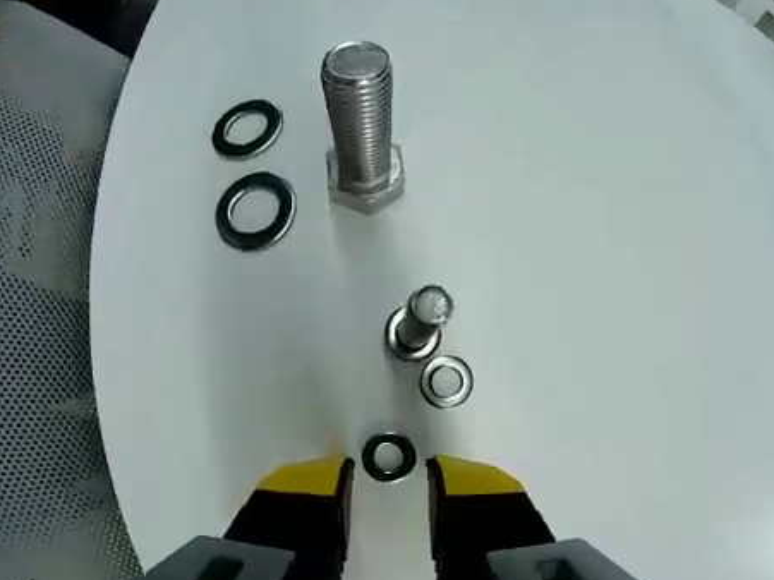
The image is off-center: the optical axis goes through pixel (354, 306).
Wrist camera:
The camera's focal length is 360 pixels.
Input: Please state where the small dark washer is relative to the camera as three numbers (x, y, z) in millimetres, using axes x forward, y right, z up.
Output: 122, 6, -55
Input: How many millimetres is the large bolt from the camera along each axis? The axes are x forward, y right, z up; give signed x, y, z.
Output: 94, -3, 51
